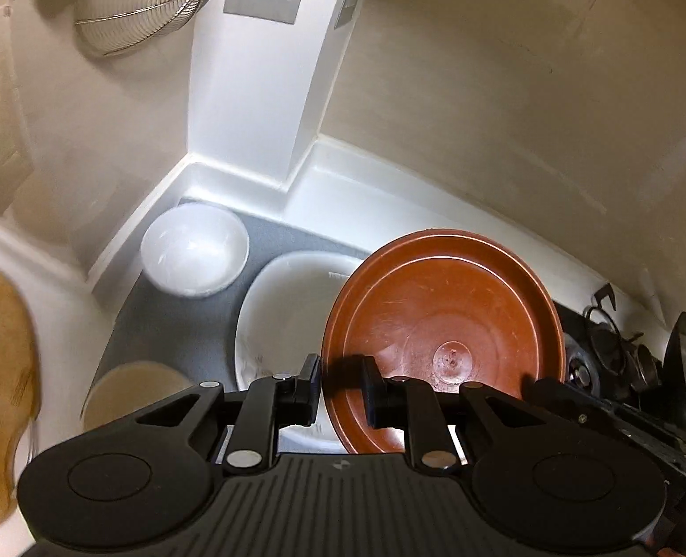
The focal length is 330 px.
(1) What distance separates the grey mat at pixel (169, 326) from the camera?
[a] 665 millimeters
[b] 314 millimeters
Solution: b
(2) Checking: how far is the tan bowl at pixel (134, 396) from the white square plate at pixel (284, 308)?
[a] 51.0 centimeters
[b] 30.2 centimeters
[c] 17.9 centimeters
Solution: c
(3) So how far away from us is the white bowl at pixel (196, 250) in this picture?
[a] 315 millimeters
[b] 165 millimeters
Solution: a
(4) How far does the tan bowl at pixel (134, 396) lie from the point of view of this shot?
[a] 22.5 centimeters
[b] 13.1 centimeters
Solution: a
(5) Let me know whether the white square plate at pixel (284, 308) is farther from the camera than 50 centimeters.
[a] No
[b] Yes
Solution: a
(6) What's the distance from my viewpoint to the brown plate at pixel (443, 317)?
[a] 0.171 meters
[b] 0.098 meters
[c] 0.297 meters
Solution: a
